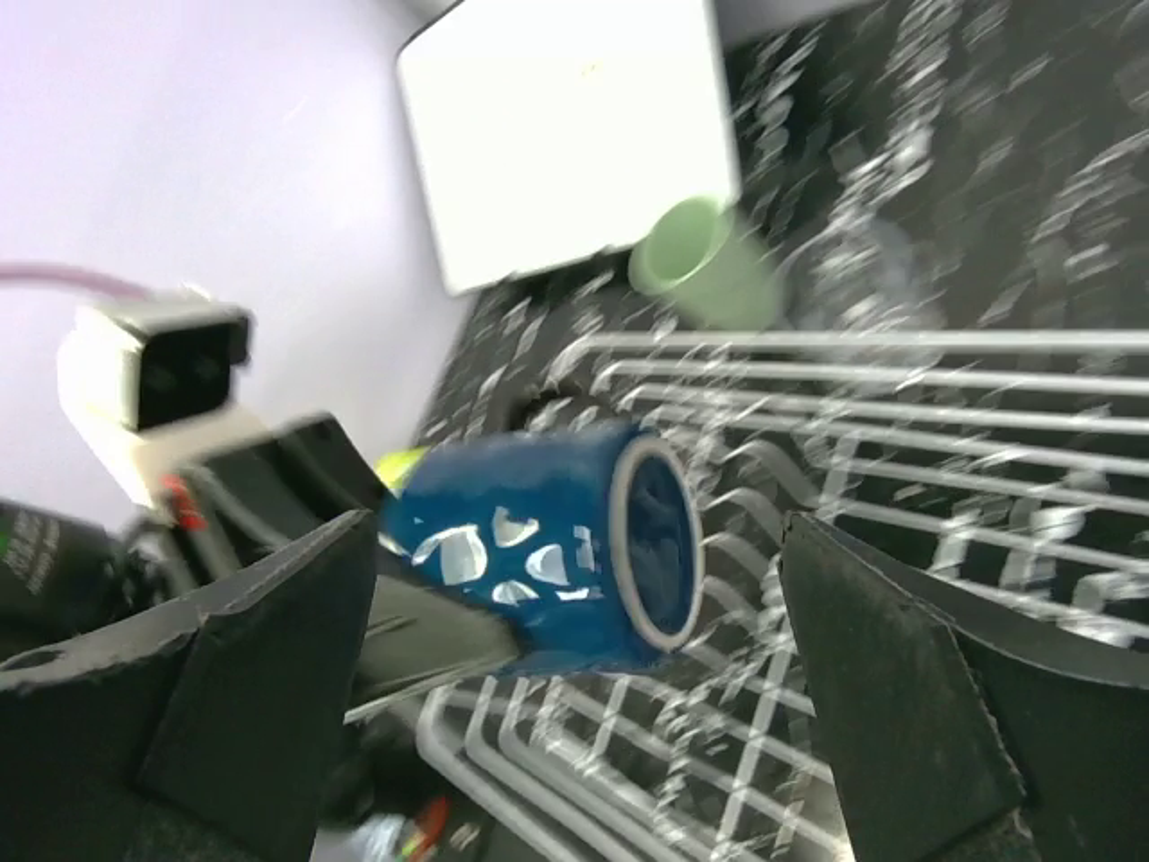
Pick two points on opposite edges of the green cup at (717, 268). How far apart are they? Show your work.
Actual size ~ 11.9 cm
Opposite edges: (652, 230), (783, 308)
Apparent size = sqrt((783 - 652)**2 + (308 - 230)**2) = 152 px
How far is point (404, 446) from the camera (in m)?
0.892
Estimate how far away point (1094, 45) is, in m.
0.460
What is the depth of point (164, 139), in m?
0.690
